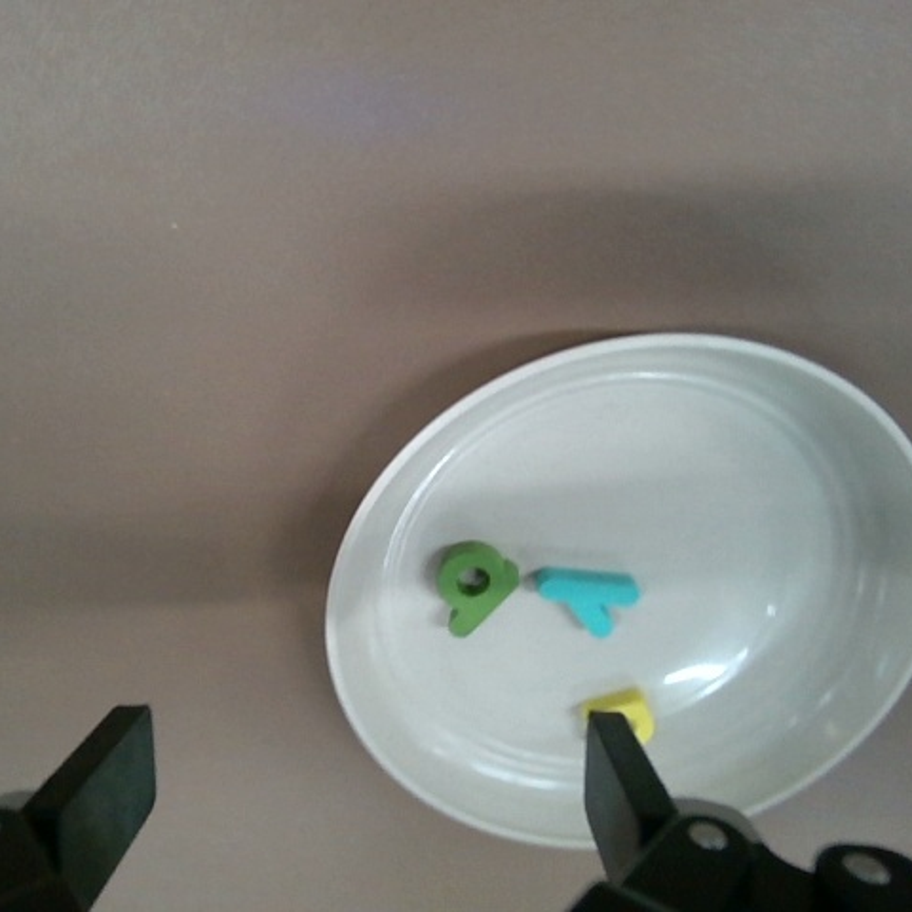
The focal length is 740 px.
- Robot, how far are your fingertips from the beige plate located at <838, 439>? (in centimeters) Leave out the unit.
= 16.4
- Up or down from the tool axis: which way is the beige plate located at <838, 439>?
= up
